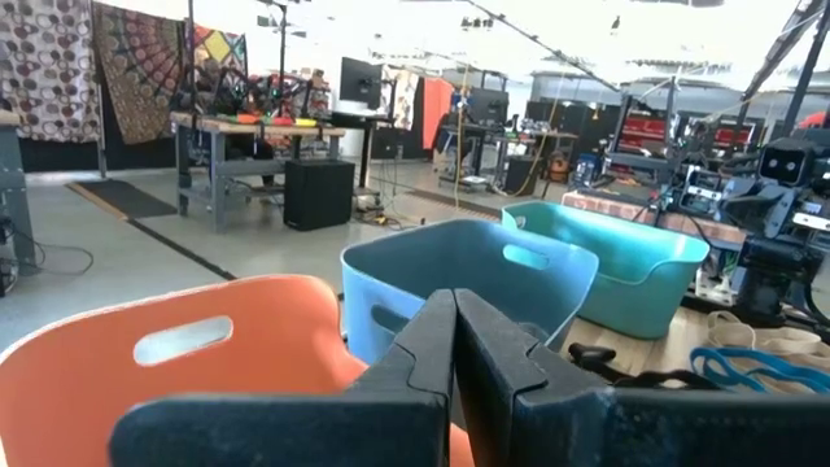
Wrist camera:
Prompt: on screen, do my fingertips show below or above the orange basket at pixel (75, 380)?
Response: above

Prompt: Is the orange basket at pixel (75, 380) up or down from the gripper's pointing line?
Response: down

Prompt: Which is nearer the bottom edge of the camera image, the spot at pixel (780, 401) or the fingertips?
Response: the spot at pixel (780, 401)

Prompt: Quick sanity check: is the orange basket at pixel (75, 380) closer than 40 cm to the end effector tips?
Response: yep

